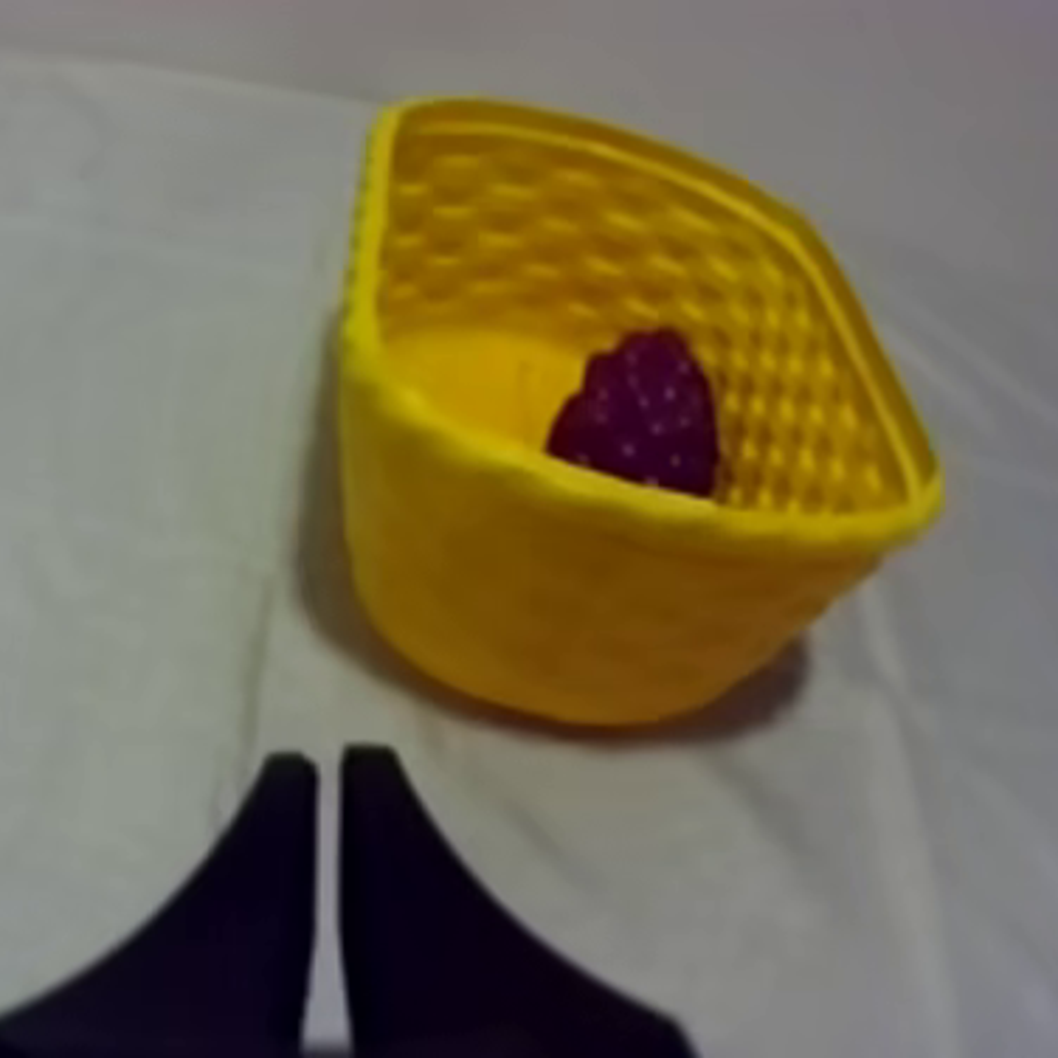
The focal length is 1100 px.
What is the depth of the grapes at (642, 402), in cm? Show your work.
Actual size ≈ 5.1 cm
Endpoints: (582, 383), (716, 426)
Apparent size = √((716 - 582)² + (426 - 383)²) = 141 px
Depth = focal length × actual size / apparent size = 1100 × 5.1 / 141 = 39.8 cm
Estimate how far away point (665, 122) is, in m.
0.620
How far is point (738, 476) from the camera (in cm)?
40.4
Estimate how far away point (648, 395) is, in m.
0.380
